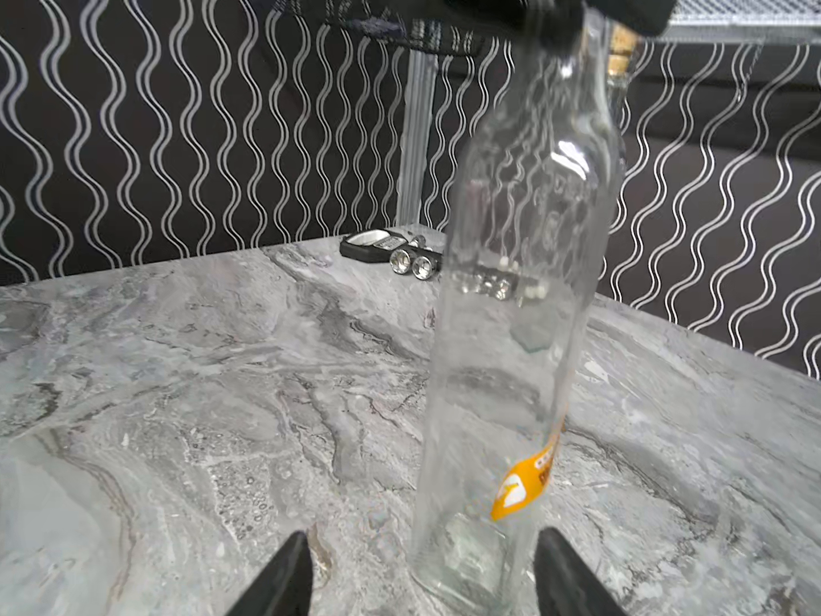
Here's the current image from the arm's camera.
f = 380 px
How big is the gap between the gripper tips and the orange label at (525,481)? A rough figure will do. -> The orange label at (525,481) sits 0.07 metres from the gripper's fingertips.
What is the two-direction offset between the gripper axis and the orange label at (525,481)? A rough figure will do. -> To line the gripper up with the orange label at (525,481) in its own frame, it should move 0.04 metres to the right and 0.03 metres down.
